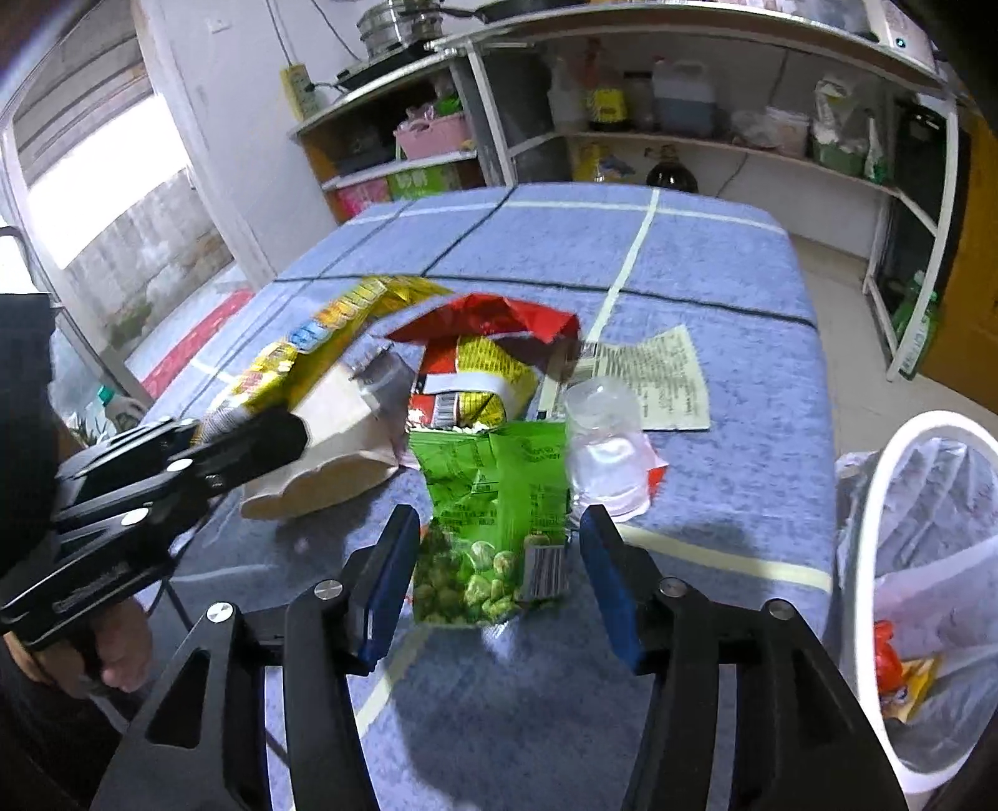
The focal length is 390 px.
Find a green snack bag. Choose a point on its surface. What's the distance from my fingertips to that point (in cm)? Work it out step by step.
Where the fingertips would meet: at (500, 525), depth ≈ 12.9 cm
Green snack bag: at (497, 485), depth ≈ 12.4 cm
Ahead = object depth - fingertip depth = 12.4 - 12.9 = -0.5 cm
Right of the fingertips ≈ -0.1 cm
Down from the fingertips ≈ -1.5 cm
Total distance = sqrt(ahead^2 + right^2 + down^2) = sqrt((-0.5)^2 + (-0.1)^2 + (-1.5)^2) = 1.6 cm
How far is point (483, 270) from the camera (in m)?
0.289
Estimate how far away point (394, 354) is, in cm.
16.5
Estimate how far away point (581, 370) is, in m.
0.184
